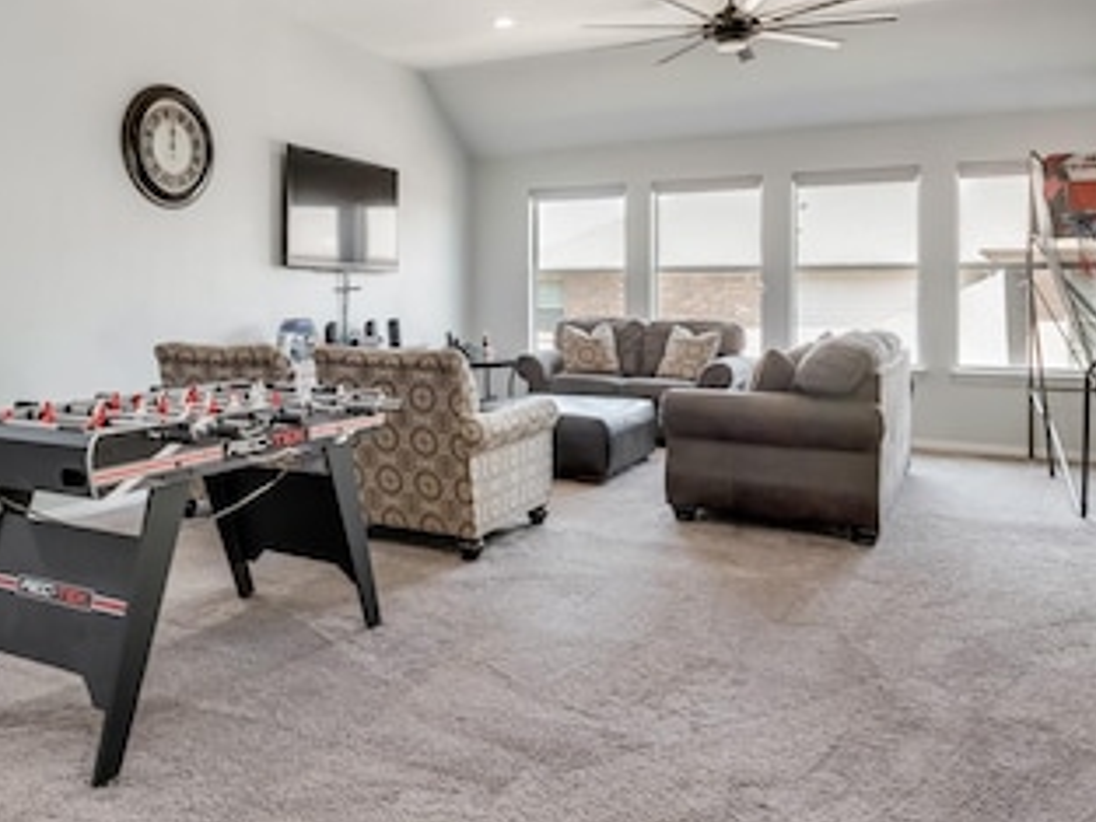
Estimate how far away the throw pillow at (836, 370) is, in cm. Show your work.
Edges: (796, 366), (878, 366)
True size ≈ 36.7 cm
Apparent size = 878 - 796 = 82 px
Focal length ≈ 920 px
Depth = focal length × true size / apparent size = 920 × 36.7 / 82 = 411.8 cm
